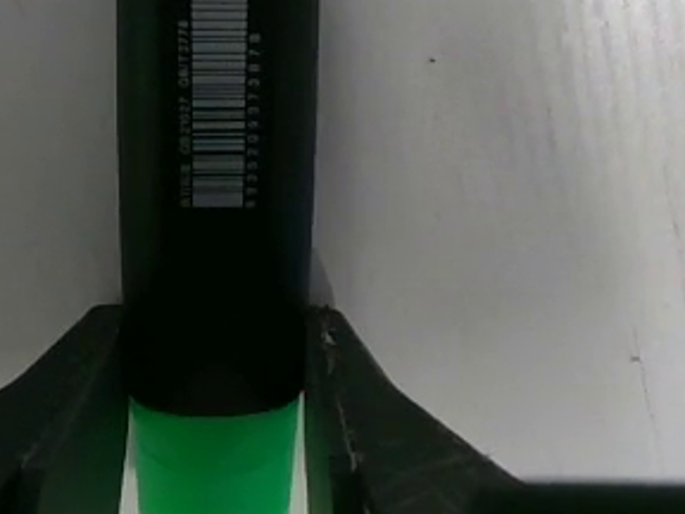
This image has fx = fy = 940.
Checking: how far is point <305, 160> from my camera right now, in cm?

12.4

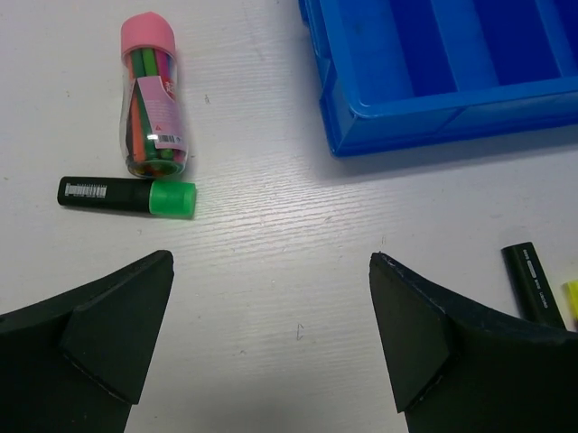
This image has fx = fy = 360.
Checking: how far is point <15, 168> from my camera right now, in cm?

28.4

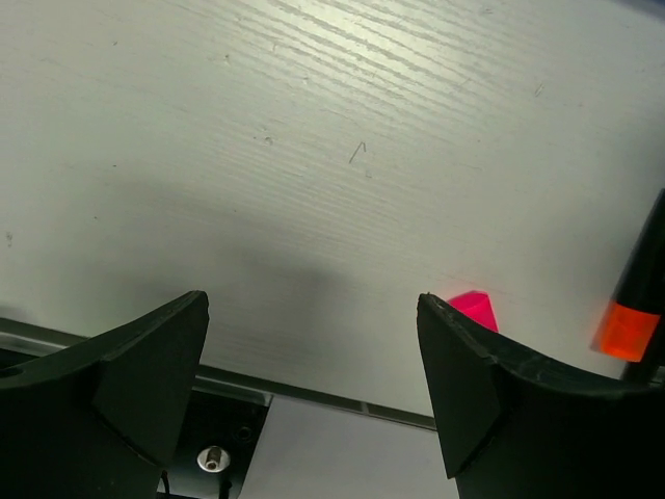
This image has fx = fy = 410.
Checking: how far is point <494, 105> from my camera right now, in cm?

21.0

